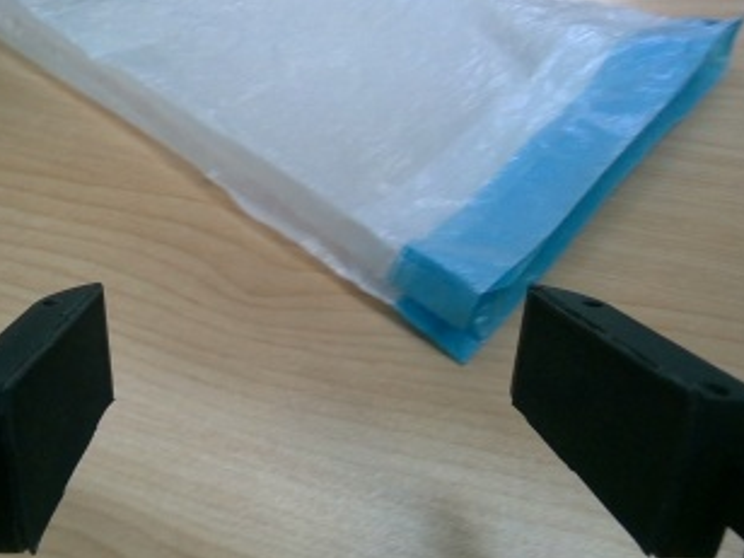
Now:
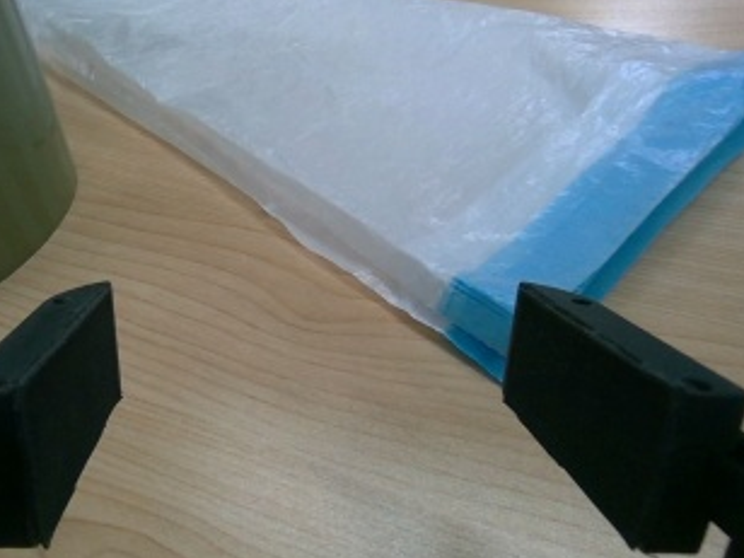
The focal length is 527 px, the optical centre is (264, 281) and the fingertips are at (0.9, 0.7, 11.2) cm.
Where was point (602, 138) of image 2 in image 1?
[551, 103]
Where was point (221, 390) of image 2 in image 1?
[159, 371]
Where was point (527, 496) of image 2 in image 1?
[478, 471]
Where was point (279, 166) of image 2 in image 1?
[221, 128]
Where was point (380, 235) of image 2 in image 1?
[328, 202]
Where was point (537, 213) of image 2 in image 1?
[487, 179]
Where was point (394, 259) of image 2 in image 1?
[343, 227]
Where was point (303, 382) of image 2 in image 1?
[247, 361]
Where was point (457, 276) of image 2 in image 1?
[408, 244]
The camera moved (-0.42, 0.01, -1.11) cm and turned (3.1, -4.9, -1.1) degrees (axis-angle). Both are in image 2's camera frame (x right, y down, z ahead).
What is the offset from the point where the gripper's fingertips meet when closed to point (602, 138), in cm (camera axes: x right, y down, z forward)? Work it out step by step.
Match in image 1: (551, 103)
Lens distortion: small
Without the rotation = (551, 103) rotated by (-3.1, 4.9, 1.1) degrees = (610, 132)
Disparity in x = 610 − 602 = 8 px, too small to triangulate
Depth by eye ≈ 22.2 cm
Right of the camera ≈ 14.4 cm
Down from the camera ≈ -6.1 cm
From the fingertips = (right, down, depth) − fingertips = (14.4, -6.1, 22.2) − (0.9, 0.7, 11.2) = (13.5, -6.8, 11.0) cm
Is that point where the fingertips would close? no
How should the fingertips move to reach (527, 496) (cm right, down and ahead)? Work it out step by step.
Match in image 1: (478, 471)
Lens distortion: small
Without the rotation = (478, 471) rotated by (-3.1, 4.9, 1.1) degrees = (534, 517)
Disparity in y = 517 − 496 = 21 px
Pixels from centre = 517 − 281 = 236 px
Depth = (focal length × move down − pixels from centre × move ahead) / disparity = (527 × 0.01 − 236 × (-1.11)) / 21 = (5.27 − (-261.96)) / 21 = 267.23 / 21 = 12.7 cm
Right of the camera = (x − centre x) × depth / focal length = (527 − 264) × 12.7 / 527 = 6.3 cm
Down from the camera = (y − centre y) × depth / focal length = (496 − 281) × 12.7 / 527 = 5.2 cm
From the fingertips = (right, down, depth) − fingertips = (6.3, 5.2, 12.7) − (0.9, 0.7, 11.2) = (5.4, 4.5, 1.5) cm
Is that point where the fingertips would close? no
